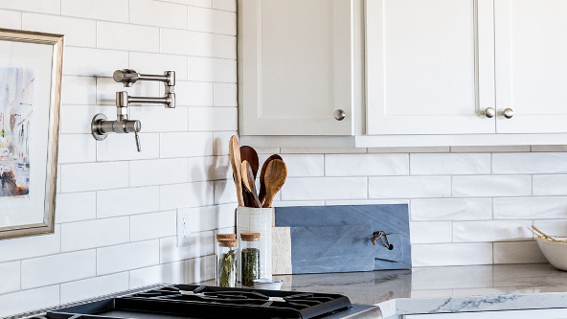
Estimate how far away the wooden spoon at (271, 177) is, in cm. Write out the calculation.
Edge pixels: (276, 154), (268, 207)
True size across the view: about 16.8 cm
Size in pixels = sqrt((276 - 268)^2 + (207 - 154)^2) = 54 px
Focal length: about 980 px
Depth = focal length * true size / size in pixels = 980 * 16.8 / 54 = 304.9 cm
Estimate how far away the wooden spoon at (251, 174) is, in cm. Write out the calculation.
Edge pixels: (248, 145), (252, 207)
True size across the view: about 20.0 cm
Size in pixels = sqrt((252 - 248)^2 + (207 - 145)^2) = 62 px
Depth = focal length * true size / size in pixels = 980 * 20.0 / 62 = 316.1 cm
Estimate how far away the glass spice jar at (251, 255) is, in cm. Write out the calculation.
Edge pixels: (250, 232), (249, 286)
True size across the view: about 15.6 cm
Size in pixels = sqrt((250 - 249)^2 + (286 - 232)^2) = 54 px
Depth = focal length * true size / size in pixels = 980 * 15.6 / 54 = 283.1 cm
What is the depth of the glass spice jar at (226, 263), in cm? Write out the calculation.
Edge pixels: (226, 233), (226, 287)
True size across the view: about 15.4 cm
Size in pixels = 287 - 233 = 54 px
Depth = focal length * true size / size in pixels = 980 * 15.4 / 54 = 279.5 cm
